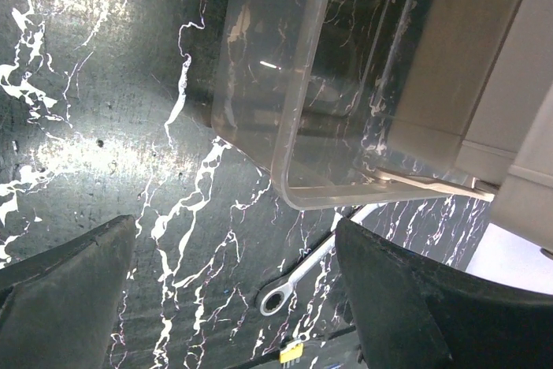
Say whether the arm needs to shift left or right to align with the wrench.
right
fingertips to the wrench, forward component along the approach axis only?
approx. 6.3 centimeters
